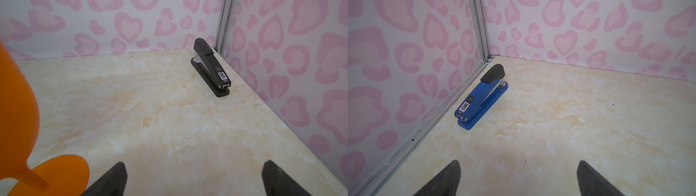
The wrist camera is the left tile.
> How much does the wrist need to advance for the fingertips to be even with the black stapler at (212, 68)?
Approximately 225 mm
> Would the gripper have to move left or right to meet the black stapler at (212, 68)?
Right
